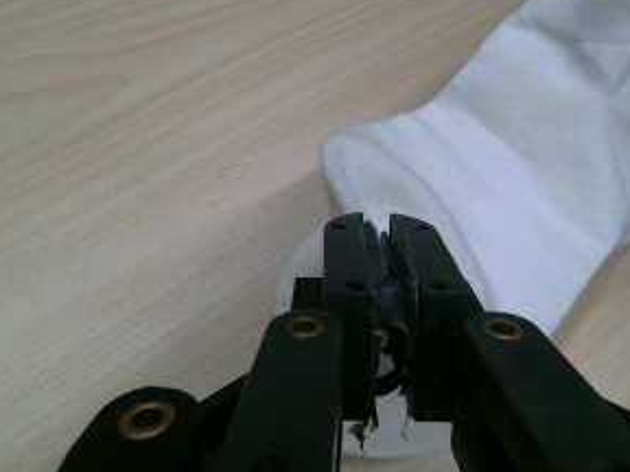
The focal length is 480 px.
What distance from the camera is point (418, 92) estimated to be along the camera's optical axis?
21.1 cm

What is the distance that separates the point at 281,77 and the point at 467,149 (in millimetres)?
88

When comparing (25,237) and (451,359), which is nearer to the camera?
(451,359)

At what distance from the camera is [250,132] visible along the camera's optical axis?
18.7 cm

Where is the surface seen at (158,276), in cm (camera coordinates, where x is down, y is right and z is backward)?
(1.3, -4.9, -15.3)

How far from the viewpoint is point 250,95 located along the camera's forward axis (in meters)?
0.196

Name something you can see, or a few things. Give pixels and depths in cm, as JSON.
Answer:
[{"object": "sock", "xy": [541, 134], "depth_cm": 16.6}]

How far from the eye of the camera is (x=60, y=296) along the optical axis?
0.145 m

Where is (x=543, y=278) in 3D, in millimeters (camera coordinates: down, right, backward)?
(12, 67, -136)

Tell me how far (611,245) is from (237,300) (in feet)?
0.419

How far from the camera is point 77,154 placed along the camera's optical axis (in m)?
0.170

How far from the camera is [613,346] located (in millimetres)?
163

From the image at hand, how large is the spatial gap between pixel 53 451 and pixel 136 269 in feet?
0.177

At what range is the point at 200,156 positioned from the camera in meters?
0.177

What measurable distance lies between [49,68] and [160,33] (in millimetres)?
47

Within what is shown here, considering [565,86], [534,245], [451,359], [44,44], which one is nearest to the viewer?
[451,359]

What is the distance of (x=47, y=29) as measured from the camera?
0.647 feet

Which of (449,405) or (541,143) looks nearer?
(449,405)
